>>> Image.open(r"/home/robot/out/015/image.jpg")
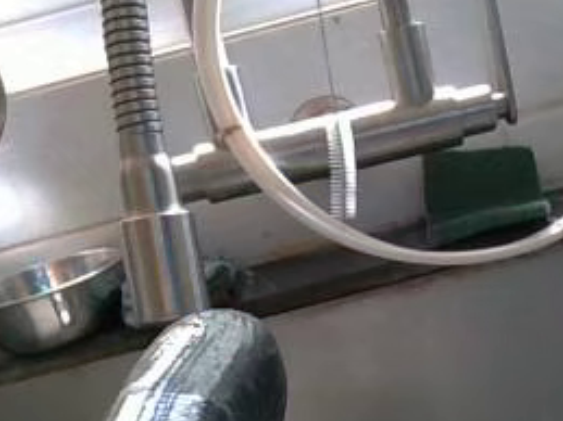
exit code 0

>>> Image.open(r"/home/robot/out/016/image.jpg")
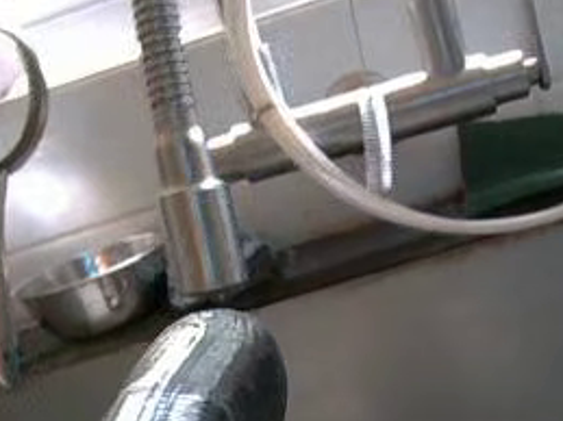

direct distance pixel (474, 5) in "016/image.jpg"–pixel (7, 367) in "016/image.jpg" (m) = 0.311
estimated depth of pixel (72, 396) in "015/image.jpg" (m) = 0.462
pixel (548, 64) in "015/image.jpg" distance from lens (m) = 0.473
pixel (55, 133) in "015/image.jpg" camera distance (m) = 0.498
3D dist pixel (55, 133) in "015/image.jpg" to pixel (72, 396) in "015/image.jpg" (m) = 0.142
